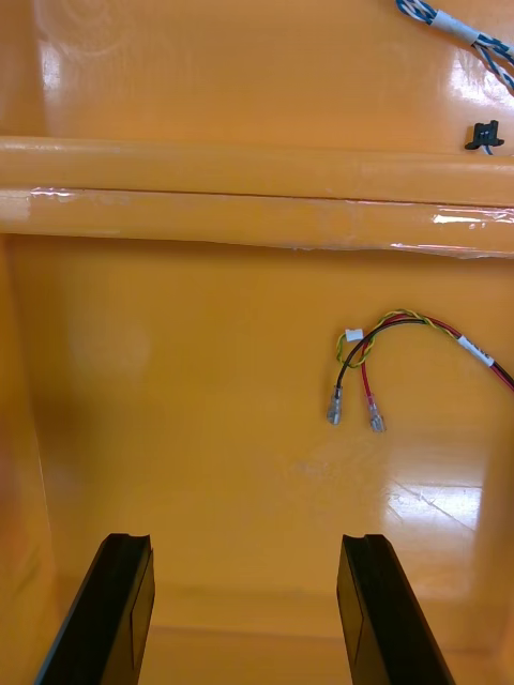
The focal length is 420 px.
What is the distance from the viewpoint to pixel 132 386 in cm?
23.2

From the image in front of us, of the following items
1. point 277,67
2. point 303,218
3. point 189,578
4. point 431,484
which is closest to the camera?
point 303,218

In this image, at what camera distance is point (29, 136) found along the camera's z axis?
192 millimetres

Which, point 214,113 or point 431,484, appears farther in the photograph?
point 431,484

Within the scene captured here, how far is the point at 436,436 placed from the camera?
0.769 feet

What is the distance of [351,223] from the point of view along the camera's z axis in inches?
5.37

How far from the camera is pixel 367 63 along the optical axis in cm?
17.8

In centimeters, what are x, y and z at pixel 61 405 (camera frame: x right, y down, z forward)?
(-10.5, 3.5, 23.7)

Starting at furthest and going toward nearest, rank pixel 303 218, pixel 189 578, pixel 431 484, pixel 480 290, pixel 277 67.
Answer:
pixel 189 578 → pixel 431 484 → pixel 480 290 → pixel 277 67 → pixel 303 218

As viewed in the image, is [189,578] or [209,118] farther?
[189,578]

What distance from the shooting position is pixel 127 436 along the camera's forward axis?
242mm

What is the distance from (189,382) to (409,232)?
0.14 metres

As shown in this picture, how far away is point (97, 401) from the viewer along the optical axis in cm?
23.6

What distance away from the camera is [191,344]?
22.2 cm

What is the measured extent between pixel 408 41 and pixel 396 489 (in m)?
0.23

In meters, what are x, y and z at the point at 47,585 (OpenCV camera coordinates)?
(-0.129, 0.157, 0.270)

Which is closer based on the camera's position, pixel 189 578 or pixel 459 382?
pixel 459 382

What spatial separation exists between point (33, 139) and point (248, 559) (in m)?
0.25

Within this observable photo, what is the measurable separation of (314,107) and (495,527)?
25.5cm

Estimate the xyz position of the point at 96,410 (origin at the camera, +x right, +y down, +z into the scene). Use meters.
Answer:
(-0.085, 0.038, 0.237)

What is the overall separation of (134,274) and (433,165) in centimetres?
14.2

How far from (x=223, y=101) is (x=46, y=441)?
20.5 centimetres

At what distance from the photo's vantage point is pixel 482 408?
22.8 cm
